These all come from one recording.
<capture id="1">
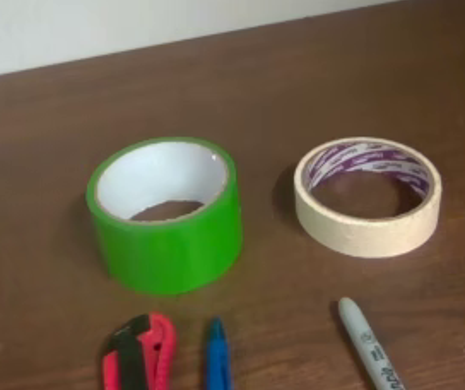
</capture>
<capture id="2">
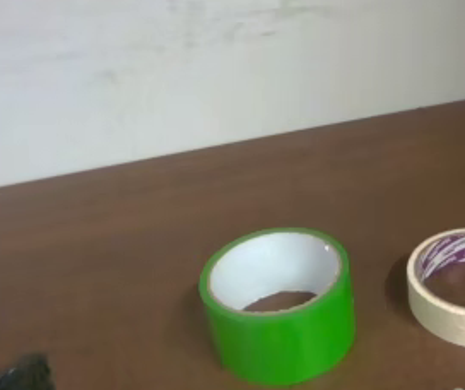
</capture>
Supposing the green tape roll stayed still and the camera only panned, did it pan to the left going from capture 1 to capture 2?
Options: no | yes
yes

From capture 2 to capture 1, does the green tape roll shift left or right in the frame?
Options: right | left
left

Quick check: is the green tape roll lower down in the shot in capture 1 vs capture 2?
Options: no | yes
no

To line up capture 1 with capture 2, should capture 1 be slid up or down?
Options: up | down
down

